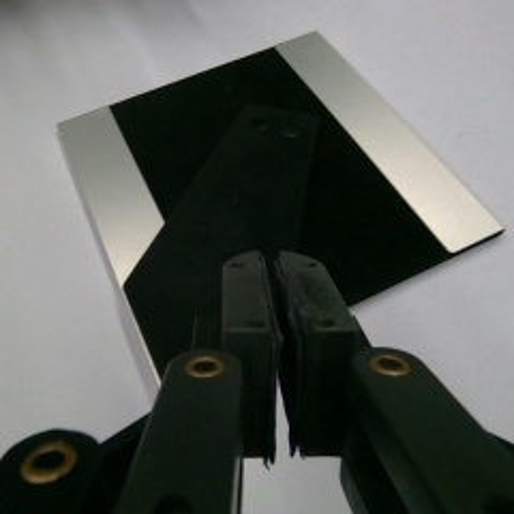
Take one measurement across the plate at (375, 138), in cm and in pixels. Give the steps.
Real size ≈ 16.1 cm
Edge pixels: (106, 249), (419, 137)
Size in the image = √((419 − 106)² + (249 − 137)²) = 332 px
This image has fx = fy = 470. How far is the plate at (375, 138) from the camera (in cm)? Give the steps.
Depth = focal length × real size / size in the image = 470 × 16.1 / 332 = 22.8 cm
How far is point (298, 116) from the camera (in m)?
0.233
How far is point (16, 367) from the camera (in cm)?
18.3
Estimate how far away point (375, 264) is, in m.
0.195
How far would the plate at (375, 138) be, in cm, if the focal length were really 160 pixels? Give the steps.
Depth = focal length × real size / size in the image = 160 × 16.1 / 332 = 7.8 cm
